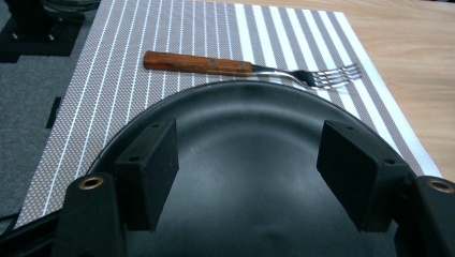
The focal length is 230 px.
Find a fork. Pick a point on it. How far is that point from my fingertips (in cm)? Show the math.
Where the fingertips would meet: pixel (247, 144), depth: about 11.4 cm
Fork: pixel (331, 78), depth: about 23.5 cm
Forward = object depth - fingertip depth = 23.5 - 11.4 = 12.1 cm
Right of the fingertips: about 9.5 cm
Down from the fingertips: about -5.8 cm
Distance = sqrt(forward^2 + right^2 + down^2) = sqrt(12.1^2 + 9.5^2 + (-5.8)^2) = 16.4 cm
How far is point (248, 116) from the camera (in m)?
0.18
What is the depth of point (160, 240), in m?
0.13
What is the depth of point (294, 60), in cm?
24.4
